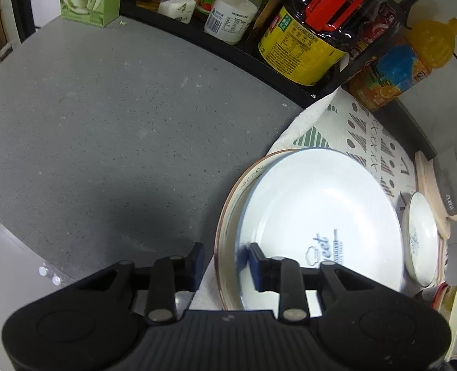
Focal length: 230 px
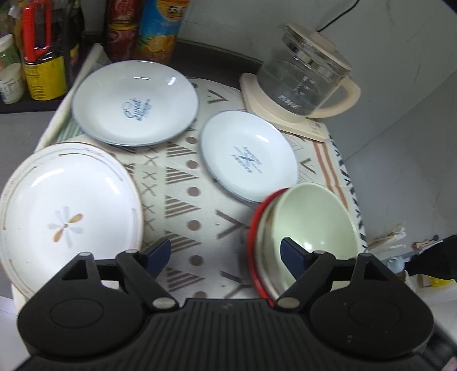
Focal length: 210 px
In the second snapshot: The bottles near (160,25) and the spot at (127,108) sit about 154 mm from each other.
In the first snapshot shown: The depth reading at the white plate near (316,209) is 201 mm.
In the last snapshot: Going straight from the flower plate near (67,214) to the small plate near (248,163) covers 273 mm.
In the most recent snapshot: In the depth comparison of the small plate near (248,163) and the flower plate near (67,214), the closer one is the flower plate.
